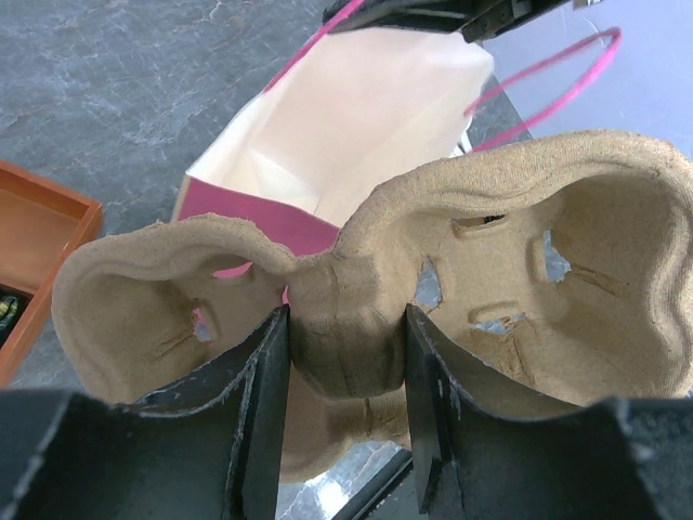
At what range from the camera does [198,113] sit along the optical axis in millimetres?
487

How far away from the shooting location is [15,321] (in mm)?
311

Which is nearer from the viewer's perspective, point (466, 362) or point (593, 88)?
point (466, 362)

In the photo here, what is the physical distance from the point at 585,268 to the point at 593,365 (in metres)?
0.034

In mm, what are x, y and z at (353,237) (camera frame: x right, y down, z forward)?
(0, -7, 118)

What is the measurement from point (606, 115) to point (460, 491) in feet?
2.776

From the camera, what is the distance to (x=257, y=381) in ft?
0.280

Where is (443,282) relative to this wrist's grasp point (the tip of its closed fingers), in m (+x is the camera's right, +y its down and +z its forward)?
(0.035, -0.011, 0.005)

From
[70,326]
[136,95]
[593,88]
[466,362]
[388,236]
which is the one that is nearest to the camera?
[466,362]

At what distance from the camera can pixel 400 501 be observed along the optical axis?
45.8cm

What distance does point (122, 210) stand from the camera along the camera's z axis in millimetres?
414

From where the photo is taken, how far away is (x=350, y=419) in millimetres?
145

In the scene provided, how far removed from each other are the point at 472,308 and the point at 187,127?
42.6 centimetres

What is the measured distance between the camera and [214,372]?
8.8 cm

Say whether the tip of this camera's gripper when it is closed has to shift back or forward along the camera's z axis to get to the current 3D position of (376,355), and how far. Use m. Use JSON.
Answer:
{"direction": "back", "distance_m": 0.020}

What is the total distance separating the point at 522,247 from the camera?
0.489ft

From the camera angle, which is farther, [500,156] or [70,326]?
[70,326]

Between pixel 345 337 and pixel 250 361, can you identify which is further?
pixel 345 337

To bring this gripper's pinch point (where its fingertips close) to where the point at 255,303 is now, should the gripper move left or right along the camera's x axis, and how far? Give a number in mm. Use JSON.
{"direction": "left", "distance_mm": 34}

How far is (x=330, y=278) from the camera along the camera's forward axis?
12.5 centimetres

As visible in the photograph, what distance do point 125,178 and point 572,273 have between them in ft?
1.382

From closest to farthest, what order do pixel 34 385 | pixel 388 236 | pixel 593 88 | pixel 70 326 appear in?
1. pixel 388 236
2. pixel 70 326
3. pixel 34 385
4. pixel 593 88

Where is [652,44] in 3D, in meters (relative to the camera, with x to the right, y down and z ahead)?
(0.467, -0.337, 0.654)

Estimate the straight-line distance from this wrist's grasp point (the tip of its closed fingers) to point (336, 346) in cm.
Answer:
2.2

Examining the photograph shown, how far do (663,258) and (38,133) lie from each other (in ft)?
1.613

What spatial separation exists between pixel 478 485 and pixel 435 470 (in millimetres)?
22

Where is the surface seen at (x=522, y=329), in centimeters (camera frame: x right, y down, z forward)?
(6.3, 2.6, 15.8)
